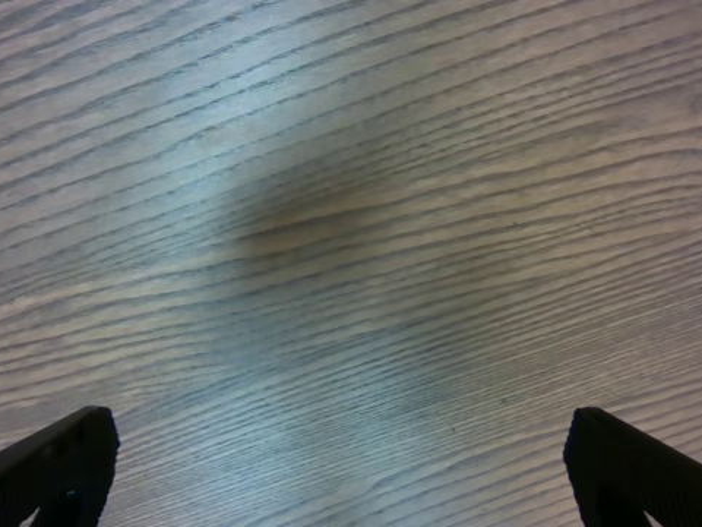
Question: How far off is the point at x=116, y=41 from whoever took this picture (cm)? Roughly is fine. Format: JSON
Answer: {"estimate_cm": 20}

Question: How far is the point at x=451, y=496 from me, looking through this camera (cm)? Roughly is fine. Format: JSON
Answer: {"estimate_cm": 29}

Question: How far is the point at x=439, y=439 away from the point at x=265, y=281 (cm)? Roughly is fine. Format: JSON
Answer: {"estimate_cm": 14}

Question: If I'm looking through this camera, how far away is the point at x=439, y=439 (cm)? Roughly is fine. Format: JSON
Answer: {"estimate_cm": 28}

Question: Distance from camera to the point at x=524, y=438 minus distance to the point at x=265, y=281: what is it (cm)? Roughly is fine. Format: JSON
Answer: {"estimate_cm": 5}

